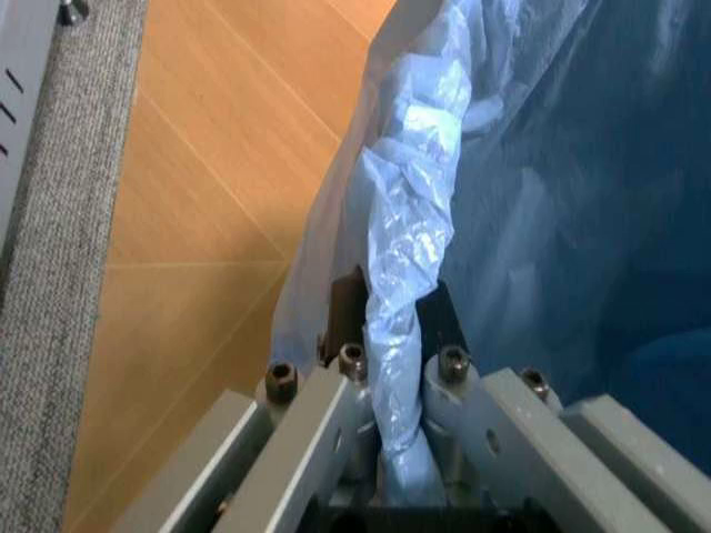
Q1. Tell me by how much the spot at 279,50 is farther from the camera than the spot at 588,369. Report lengths in m. Answer in a sentence.
A1. The distance from the camera to the spot at 279,50 minus the distance to the spot at 588,369 comes out to 0.280 m.

Q2. which is nearer, the spot at 108,456 or the spot at 643,310
Answer in a sentence.
A2. Looking at the spot at 108,456 and the spot at 643,310, the camera sits closer to the spot at 643,310.

Q3. Does the spot at 87,37 appear deeper in the image than the spot at 280,382?
A3. yes

Q4. Is the camera more than 0.27 m away from the spot at 679,74?
A4. no

